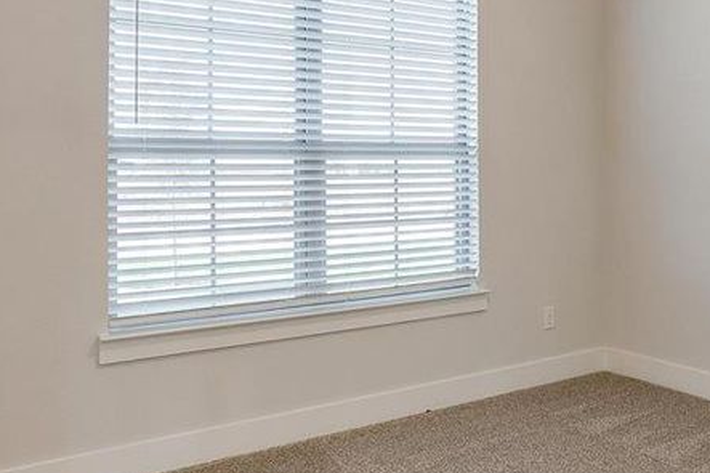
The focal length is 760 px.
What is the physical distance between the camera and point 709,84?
3471 millimetres

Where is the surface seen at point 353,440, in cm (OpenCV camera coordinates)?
(2, 85, 337)

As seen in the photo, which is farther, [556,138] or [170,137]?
[556,138]

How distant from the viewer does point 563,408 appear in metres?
3.61

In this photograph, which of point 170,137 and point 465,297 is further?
point 465,297

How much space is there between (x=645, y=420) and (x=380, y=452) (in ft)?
3.93

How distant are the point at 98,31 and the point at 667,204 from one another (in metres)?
2.75

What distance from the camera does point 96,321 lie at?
3040 mm

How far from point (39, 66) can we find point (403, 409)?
207 cm

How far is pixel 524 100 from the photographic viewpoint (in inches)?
152

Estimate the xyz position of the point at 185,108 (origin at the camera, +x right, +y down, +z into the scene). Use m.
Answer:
(-0.64, -0.51, 3.10)

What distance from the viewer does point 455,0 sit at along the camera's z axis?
3.63 metres

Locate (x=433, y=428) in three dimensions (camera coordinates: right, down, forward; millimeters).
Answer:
(362, 839, 3435)

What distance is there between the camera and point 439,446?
3.23 metres

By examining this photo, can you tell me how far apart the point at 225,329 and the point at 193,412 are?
34 centimetres

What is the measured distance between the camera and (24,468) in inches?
117

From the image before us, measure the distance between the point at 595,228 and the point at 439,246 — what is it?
105 centimetres

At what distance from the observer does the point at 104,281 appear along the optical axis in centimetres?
304

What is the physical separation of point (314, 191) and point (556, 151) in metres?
1.43

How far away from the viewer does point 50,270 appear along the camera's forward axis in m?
2.96
